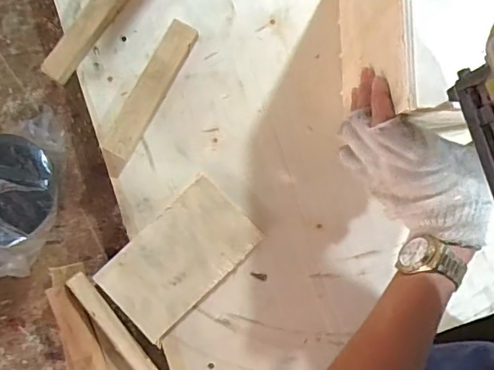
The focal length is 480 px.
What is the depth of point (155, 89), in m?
0.487
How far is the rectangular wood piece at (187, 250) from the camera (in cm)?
49.7
